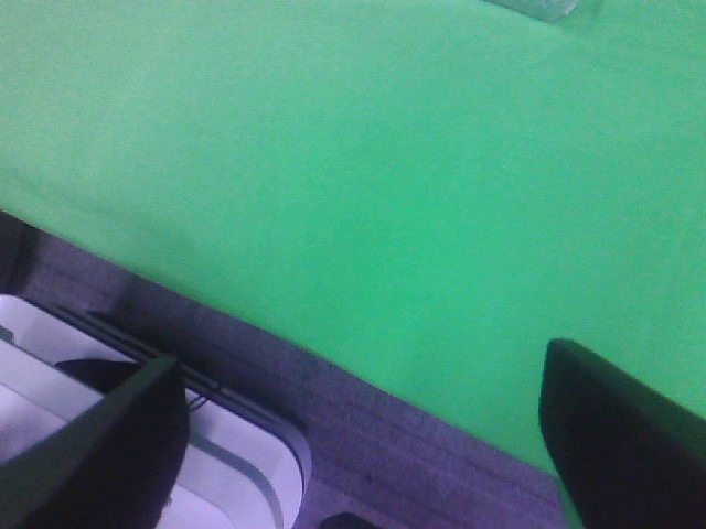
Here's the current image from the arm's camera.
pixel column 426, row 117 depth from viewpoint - 32.8 cm
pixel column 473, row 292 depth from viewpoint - 30.8 cm
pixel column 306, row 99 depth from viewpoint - 33.3 cm
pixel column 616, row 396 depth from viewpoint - 9.0 cm
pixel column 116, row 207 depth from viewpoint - 32.8 cm
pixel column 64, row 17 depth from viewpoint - 35.1 cm
